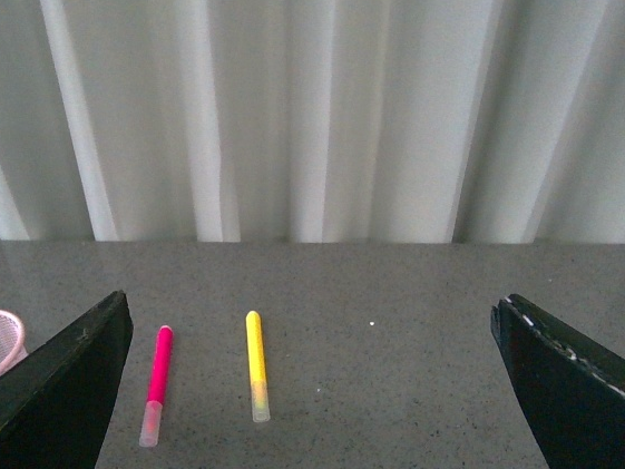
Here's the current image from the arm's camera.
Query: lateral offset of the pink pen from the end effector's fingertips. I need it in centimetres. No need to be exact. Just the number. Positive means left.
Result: 11
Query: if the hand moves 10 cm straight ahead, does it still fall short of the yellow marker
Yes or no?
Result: yes
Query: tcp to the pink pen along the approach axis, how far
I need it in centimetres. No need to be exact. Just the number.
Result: 22
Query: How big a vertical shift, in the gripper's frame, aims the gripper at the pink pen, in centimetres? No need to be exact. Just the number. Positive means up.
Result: -28
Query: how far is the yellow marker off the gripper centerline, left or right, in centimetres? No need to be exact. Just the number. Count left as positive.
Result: 2
